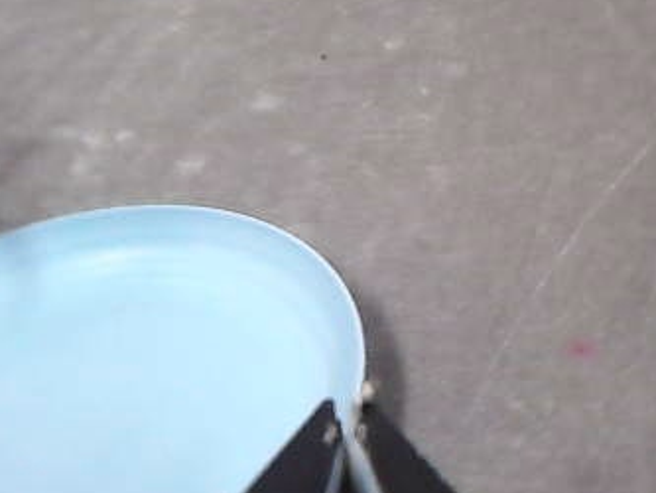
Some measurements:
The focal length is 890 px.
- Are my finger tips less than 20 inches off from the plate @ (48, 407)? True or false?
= true
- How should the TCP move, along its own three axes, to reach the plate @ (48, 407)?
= left 4.0 inches, then down 3.5 inches, then forward 5.9 inches
